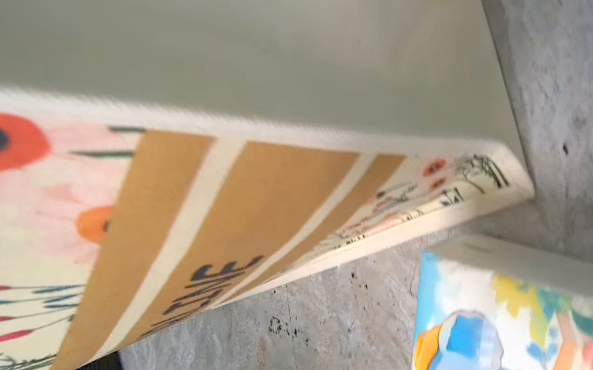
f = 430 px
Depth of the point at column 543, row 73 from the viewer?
That's 20.5 cm.
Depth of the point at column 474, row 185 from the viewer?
That's 22.9 cm.
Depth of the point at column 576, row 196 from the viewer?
That's 19.3 cm.
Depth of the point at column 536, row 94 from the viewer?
That's 20.8 cm.
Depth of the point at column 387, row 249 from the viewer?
That's 28.9 cm.
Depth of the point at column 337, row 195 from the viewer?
That's 17.9 cm.
